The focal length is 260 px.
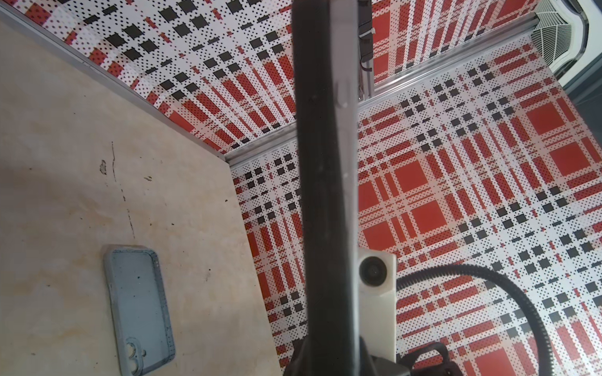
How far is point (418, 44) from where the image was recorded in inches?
25.74

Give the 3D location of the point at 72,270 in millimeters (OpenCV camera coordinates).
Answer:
(-244, 85, 316)

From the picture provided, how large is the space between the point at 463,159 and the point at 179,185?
68.3cm

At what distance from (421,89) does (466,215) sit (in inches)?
14.10

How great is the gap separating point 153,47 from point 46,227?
34.2 cm

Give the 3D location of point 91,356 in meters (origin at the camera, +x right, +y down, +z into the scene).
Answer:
(-0.215, 0.165, 0.297)

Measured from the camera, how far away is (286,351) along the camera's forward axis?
0.694 metres

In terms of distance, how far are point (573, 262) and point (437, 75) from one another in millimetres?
564

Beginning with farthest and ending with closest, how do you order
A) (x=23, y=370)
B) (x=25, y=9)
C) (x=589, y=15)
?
(x=589, y=15) → (x=25, y=9) → (x=23, y=370)

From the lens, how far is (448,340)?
585 millimetres

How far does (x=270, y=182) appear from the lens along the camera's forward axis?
0.820 meters

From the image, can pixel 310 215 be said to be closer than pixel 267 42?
Yes

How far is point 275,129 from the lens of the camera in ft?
2.669

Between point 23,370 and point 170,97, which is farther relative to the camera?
point 170,97

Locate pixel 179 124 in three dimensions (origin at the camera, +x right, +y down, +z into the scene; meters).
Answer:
(-0.282, -0.138, 0.680)

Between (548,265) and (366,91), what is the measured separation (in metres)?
0.606

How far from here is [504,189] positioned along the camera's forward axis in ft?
2.031

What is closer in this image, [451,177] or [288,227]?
[451,177]

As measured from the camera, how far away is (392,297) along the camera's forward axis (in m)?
0.195

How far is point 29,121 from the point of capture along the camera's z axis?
34.5 cm

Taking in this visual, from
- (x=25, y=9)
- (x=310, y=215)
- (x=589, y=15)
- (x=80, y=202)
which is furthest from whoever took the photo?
(x=589, y=15)

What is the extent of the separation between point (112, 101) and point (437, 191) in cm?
70.5

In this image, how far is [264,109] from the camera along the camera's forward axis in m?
0.727
